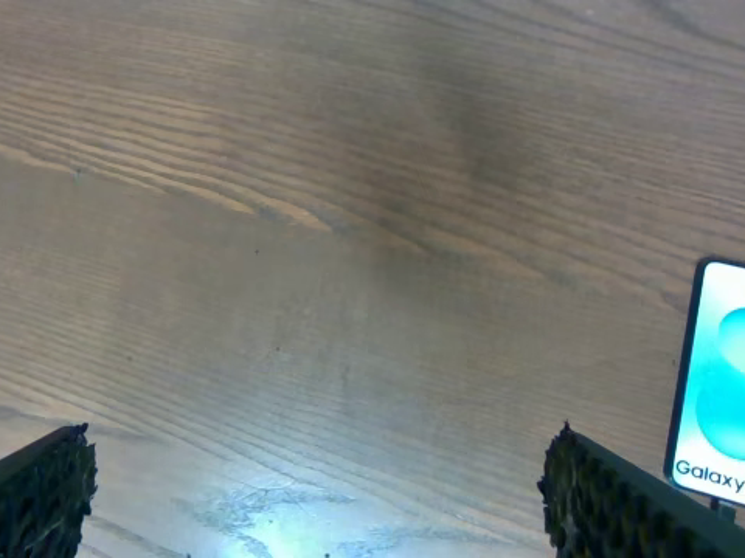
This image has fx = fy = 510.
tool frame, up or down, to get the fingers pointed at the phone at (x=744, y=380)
Shift down.
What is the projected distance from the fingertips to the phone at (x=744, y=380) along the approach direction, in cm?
I'd say 19.9 cm.
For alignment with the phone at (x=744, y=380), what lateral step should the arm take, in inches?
Probably 11.1 in to the right.
